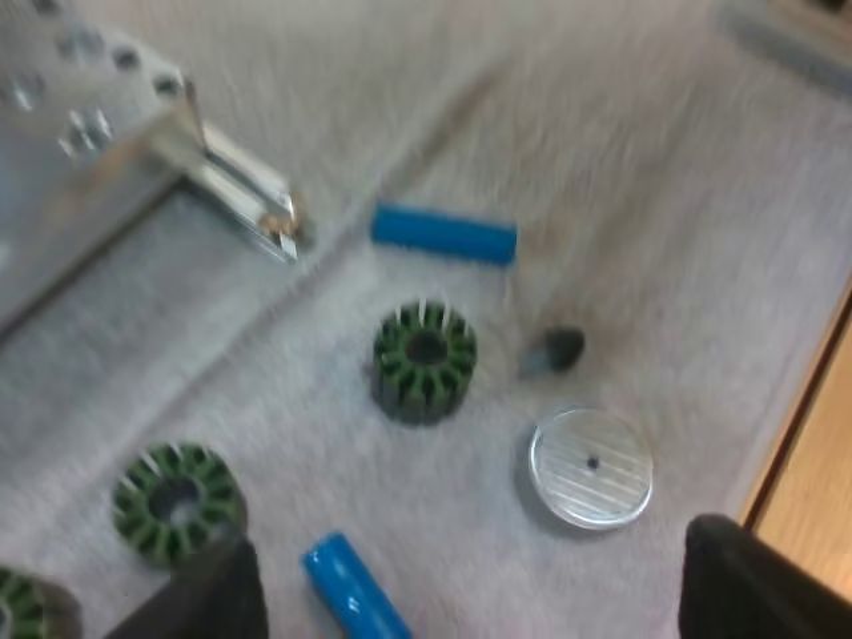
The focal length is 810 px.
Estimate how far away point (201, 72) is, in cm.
40.4
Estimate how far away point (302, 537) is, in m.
0.310
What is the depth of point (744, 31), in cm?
45.9
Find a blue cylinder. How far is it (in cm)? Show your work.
Pixel: (365, 613)
Opposite edges: (332, 612), (376, 582)
Size in pixels = √((376 − 332)² + (612 − 582)²) = 53 px
True size ≈ 1.8 cm
Depth = focal length × true size ÷ size in pixels = 810 × 1.8 ÷ 53 = 27.5 cm
